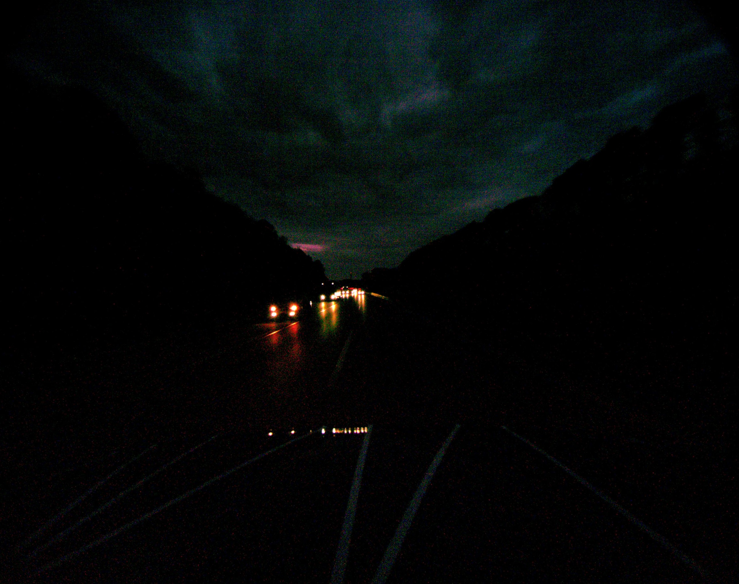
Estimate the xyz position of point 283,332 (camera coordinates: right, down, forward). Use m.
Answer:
(-3.90, 1.66, 11.60)

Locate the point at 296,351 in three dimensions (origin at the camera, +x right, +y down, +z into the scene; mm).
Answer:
(-2158, 1647, 7524)

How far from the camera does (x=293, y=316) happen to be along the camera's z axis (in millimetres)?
15875

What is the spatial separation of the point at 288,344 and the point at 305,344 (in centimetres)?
67

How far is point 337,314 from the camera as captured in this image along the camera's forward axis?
63.7 feet

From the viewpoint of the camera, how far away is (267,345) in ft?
28.5

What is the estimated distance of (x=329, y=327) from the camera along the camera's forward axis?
1251 cm

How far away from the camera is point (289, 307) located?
16.0m

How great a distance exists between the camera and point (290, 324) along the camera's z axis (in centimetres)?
1412

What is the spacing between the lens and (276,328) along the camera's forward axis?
41.7ft

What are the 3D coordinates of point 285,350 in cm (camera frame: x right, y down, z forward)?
(-254, 166, 774)

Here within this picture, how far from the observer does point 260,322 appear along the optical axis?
51.1ft

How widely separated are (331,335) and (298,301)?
28.1 ft

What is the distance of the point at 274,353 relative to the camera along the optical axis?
24.4 ft
